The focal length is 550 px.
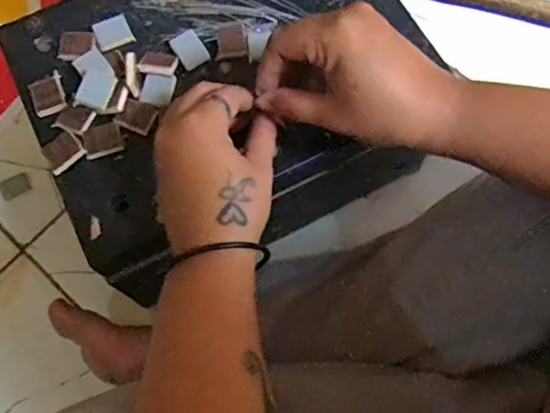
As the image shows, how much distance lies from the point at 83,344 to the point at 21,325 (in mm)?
109

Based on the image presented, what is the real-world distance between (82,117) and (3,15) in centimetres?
27.8

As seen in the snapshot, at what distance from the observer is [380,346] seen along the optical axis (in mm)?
385

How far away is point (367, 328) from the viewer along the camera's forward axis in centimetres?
39.1

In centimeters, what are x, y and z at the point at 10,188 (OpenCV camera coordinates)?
(-24.5, -1.6, 51.4)

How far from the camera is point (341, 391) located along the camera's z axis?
0.370 metres

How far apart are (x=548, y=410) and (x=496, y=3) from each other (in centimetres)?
27.8

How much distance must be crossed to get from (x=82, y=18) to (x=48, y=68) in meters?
0.048

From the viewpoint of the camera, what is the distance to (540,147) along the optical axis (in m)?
0.278

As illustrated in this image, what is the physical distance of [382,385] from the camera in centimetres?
37.4

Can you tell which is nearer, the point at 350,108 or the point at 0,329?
the point at 350,108

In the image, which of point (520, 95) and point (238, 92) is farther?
point (238, 92)

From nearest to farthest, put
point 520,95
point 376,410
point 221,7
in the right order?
point 520,95
point 376,410
point 221,7

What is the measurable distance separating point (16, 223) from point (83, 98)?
191 mm

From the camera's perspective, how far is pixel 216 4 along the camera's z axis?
1.349 feet

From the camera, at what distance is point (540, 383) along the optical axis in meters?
0.362

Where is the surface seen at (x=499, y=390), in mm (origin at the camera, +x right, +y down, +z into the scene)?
(149, 122, 367)

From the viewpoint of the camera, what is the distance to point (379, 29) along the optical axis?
0.290 meters

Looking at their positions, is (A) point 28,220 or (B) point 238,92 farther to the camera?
(A) point 28,220

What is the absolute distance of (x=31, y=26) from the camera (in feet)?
1.346

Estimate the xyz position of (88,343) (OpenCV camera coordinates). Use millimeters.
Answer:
(-132, 97, 393)

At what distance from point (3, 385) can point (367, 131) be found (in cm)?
36.7

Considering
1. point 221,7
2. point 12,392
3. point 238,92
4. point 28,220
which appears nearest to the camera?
point 238,92
